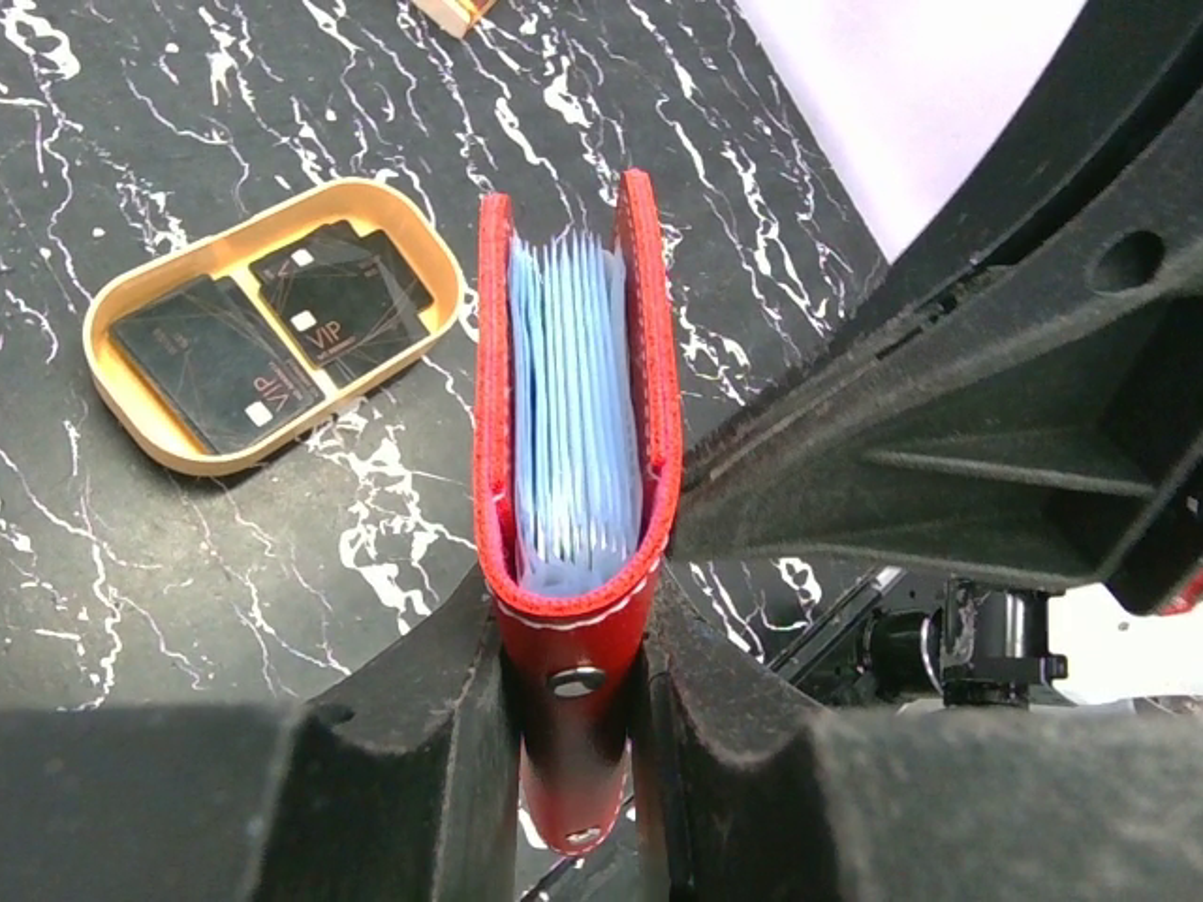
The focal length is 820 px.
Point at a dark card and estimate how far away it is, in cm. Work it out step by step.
Location: (203, 348)
Opposite edges: (165, 298), (270, 432)
Apparent size = √((270 - 165)² + (432 - 298)²) = 170 px
Real size ≈ 8.4 cm
Distance = focal length · real size / apparent size = 820 · 8.4 / 170 = 40.5 cm
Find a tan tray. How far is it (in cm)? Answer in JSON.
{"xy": [358, 202], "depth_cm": 46.8}
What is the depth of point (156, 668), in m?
0.378
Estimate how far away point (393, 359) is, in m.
0.431
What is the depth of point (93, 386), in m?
0.395
